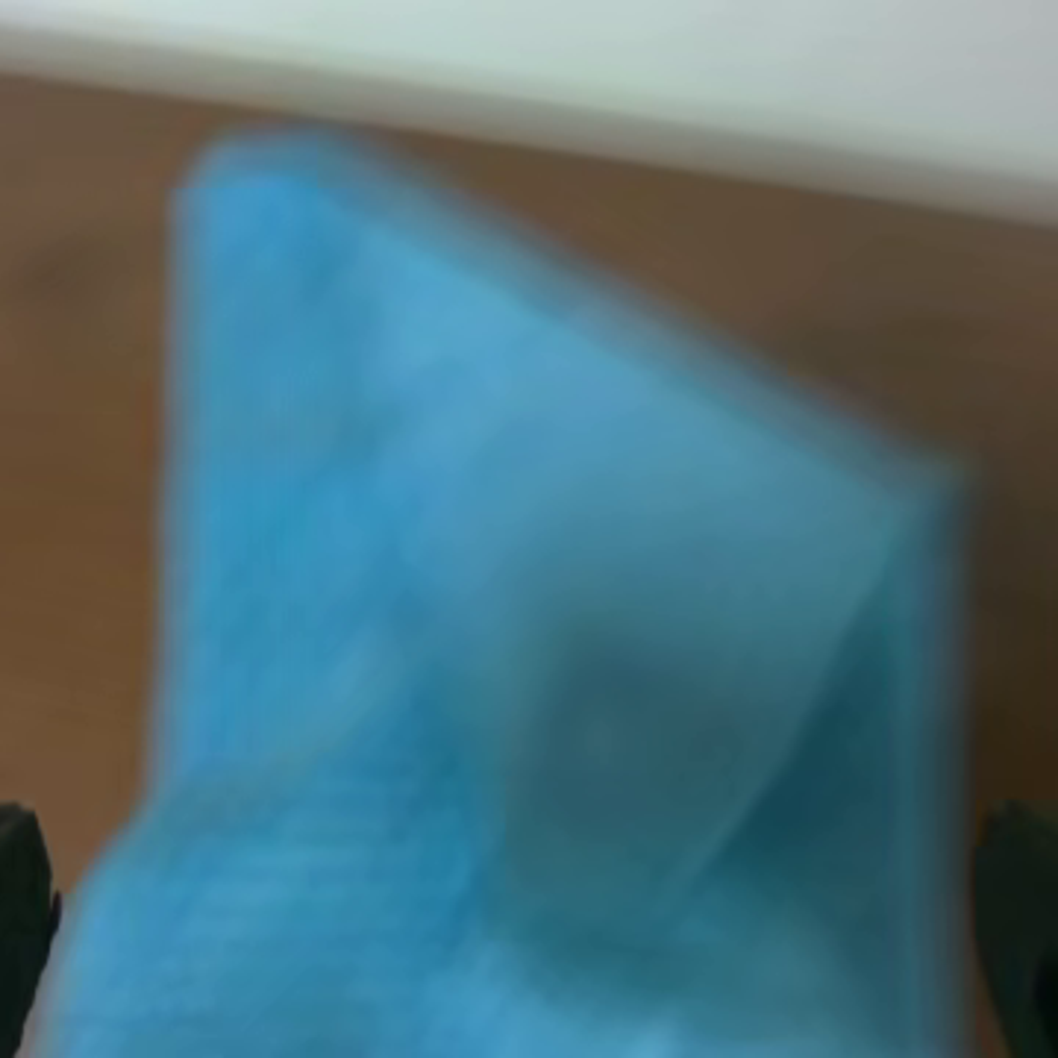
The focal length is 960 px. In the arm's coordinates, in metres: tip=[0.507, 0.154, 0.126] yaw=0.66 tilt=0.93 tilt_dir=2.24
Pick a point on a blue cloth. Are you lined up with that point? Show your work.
Blue cloth: at (542, 824)
Spot straight below the gripper: (509, 965)
Offset right in the image ≈ 0.008 m
Offset up in the image ≈ 0.030 m
Image right, in the arm's axes = (cos(yaw), sin(yaw)) = (cos(0.66), sin(0.66)) = (0.790, 0.613)
Image up, in the arm's axes = (-sin(yaw), cos(yaw)) = (-0.613, 0.790)
Move = offset right × image right + offset up × image up = 0.008 × (0.790, 0.613) + 0.030 × (-0.613, 0.790) = (-0.012, 0.029) m
Target = tip + move = (0.507, 0.154) + (-0.012, 0.029) = (0.495, 0.183) m
Distance to move = √((-0.012)² + 0.029²) = 0.031 m
Lined up (within 0.02 m)? 0.031 ≥ 0.02, so no
